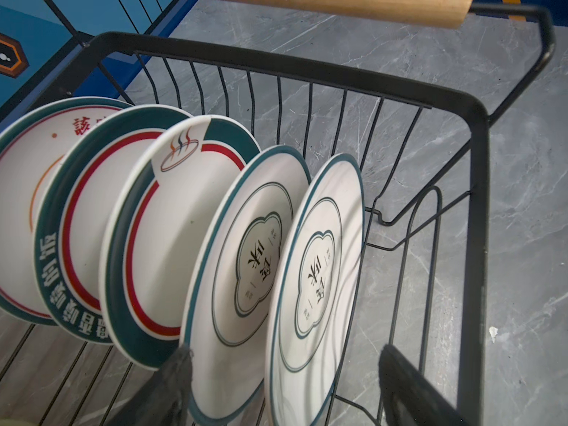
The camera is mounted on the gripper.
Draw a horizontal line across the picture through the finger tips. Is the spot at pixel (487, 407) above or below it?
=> Below
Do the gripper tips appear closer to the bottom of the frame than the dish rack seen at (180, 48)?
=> Yes
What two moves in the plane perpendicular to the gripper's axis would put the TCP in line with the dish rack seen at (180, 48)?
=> Left: 8.3 cm; up: 11.2 cm
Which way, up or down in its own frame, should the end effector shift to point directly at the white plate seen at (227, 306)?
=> Down
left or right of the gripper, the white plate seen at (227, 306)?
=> Left
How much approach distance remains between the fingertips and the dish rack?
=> Roughly 18.0 cm
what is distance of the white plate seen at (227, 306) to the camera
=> Roughly 16.3 cm
